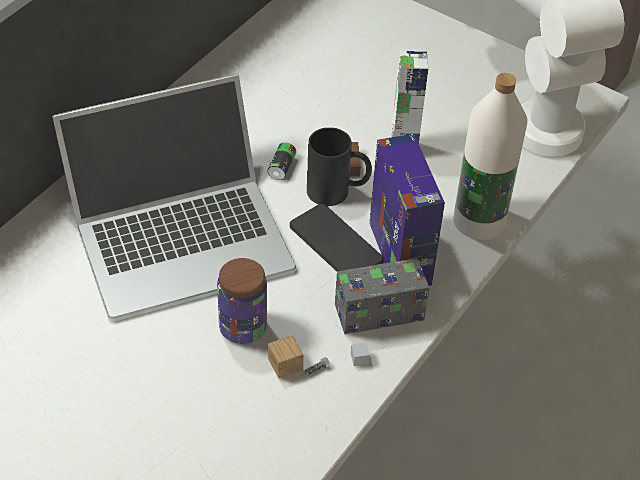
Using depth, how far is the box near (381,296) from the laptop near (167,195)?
0.43 m
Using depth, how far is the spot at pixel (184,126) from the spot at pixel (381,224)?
0.36 m
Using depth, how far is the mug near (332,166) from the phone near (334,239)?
0.12 m
